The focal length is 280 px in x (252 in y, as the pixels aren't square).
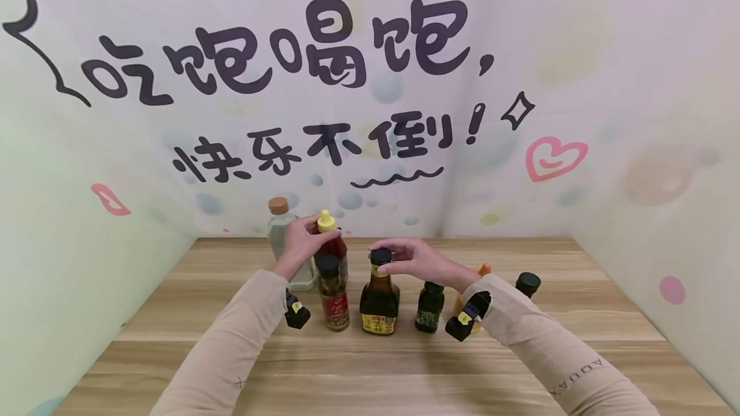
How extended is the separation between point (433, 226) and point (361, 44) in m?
0.48

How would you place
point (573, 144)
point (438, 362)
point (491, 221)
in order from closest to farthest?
point (438, 362), point (573, 144), point (491, 221)

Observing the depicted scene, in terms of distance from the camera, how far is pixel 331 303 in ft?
1.50

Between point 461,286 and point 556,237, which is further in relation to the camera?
point 556,237

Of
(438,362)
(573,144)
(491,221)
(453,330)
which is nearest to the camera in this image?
(453,330)

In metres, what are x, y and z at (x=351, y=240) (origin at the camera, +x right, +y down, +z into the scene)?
(-0.055, 0.100, 0.776)

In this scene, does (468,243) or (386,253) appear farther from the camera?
(468,243)

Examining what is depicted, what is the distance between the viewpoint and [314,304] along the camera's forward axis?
0.58 meters

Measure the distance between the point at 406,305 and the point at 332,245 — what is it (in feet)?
0.69

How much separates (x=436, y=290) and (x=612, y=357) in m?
0.34

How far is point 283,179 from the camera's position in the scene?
611 mm

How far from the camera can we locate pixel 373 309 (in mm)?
455

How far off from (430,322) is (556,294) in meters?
0.32

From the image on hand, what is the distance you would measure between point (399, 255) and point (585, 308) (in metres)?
0.43

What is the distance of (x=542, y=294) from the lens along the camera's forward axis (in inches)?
24.11

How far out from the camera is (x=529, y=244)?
28.68 inches

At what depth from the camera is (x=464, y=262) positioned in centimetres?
70.7

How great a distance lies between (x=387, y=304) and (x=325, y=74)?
0.43 meters

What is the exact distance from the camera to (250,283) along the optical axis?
34.3cm

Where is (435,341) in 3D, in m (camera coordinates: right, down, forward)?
(0.116, 0.267, 0.501)

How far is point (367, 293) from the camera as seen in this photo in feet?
1.49

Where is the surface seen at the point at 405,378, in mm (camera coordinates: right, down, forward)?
(56, 304, 446)

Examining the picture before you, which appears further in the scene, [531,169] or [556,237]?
[556,237]
